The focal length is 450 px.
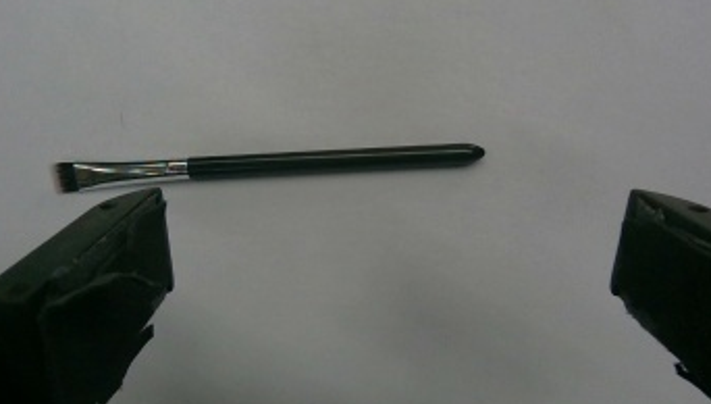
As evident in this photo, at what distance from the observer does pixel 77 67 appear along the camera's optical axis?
0.17m

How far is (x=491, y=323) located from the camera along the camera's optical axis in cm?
15.1

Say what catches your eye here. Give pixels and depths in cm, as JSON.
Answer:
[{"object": "brush", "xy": [271, 165], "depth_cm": 15.8}]

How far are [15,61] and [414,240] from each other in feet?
0.56

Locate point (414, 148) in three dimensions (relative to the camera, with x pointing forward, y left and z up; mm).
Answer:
(160, -21, 19)

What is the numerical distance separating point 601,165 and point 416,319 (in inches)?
3.46

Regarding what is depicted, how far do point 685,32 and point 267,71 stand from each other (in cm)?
16.8

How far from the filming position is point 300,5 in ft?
0.59

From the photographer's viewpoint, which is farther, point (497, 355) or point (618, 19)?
point (618, 19)

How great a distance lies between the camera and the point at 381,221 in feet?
0.52

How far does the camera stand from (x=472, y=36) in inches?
6.98

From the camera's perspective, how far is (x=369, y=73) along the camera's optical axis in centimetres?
17.2

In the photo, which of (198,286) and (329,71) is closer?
(198,286)

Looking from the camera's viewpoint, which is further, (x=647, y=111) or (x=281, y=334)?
(x=647, y=111)

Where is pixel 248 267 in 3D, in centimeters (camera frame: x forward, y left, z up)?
(15.3, 3.6, -2.2)

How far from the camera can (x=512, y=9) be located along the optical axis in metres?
0.18

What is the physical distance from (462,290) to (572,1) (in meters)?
0.13

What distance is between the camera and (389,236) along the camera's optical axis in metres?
0.16
